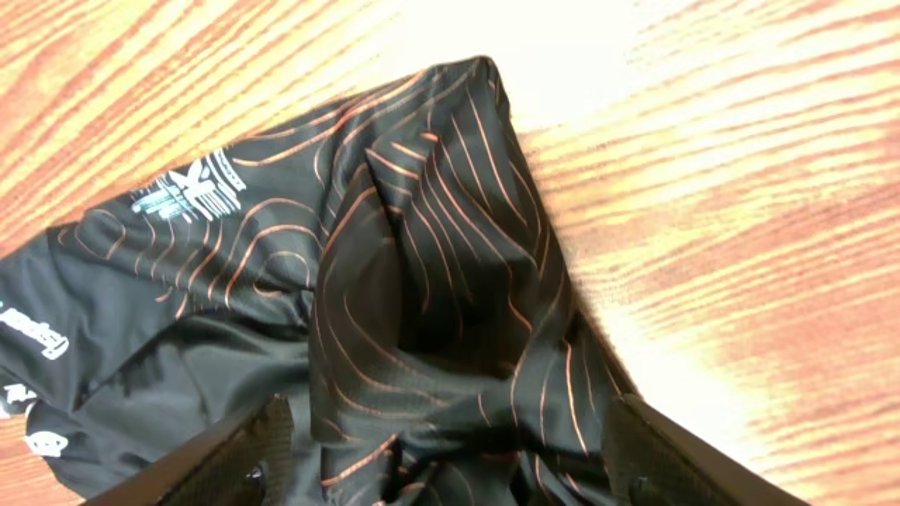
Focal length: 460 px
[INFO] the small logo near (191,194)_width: 1 inch
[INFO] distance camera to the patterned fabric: 8 inches
